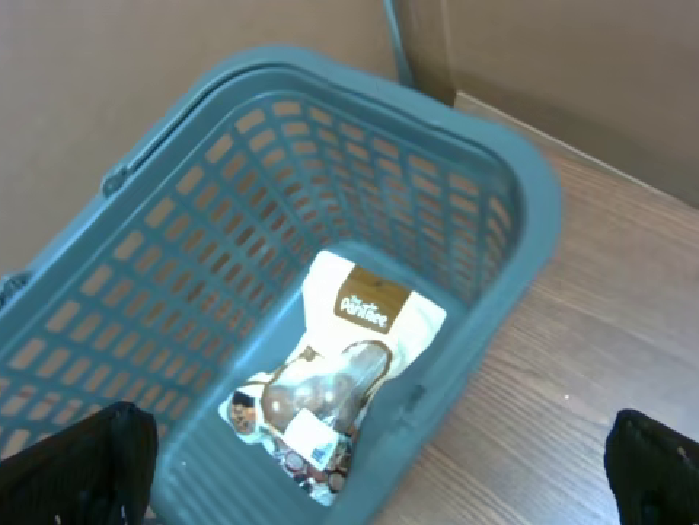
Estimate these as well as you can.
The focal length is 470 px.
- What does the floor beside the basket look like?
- Brownish wood grain
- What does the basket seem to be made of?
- Plastic
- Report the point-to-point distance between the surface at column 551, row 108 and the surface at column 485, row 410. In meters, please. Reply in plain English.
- A string stretched from the surface at column 551, row 108 to the surface at column 485, row 410 would measure 0.373 metres.
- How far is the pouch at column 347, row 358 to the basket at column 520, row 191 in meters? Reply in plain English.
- A string stretched from the pouch at column 347, row 358 to the basket at column 520, row 191 would measure 0.284 metres.
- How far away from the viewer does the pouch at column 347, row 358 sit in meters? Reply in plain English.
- Seen from the camera, the pouch at column 347, row 358 lies at a depth of 0.486 metres.
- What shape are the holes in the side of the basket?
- They are small rectangles with rounded corners.
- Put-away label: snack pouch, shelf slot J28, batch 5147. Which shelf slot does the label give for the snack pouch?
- The label gives shelf slot J28.
